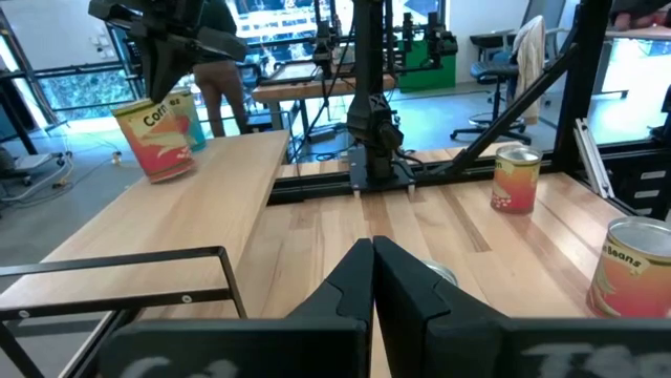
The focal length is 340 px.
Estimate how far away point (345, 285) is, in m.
0.07
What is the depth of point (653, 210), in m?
0.70
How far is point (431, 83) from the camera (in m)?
4.75
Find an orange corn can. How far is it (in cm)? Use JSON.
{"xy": [157, 132], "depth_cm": 42.0}
